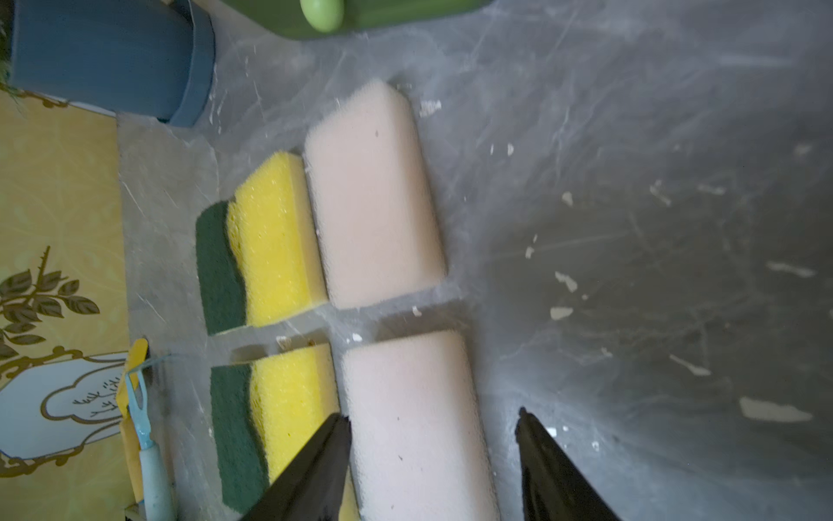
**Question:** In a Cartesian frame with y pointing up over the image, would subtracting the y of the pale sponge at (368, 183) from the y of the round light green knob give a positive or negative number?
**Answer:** positive

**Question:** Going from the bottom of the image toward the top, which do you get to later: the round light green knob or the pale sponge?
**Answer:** the round light green knob

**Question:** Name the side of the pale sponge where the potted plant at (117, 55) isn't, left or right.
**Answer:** right

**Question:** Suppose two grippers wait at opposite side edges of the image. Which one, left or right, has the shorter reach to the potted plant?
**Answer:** left

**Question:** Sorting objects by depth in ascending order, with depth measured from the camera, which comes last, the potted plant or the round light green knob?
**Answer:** the potted plant

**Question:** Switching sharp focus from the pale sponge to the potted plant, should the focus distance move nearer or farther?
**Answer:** farther

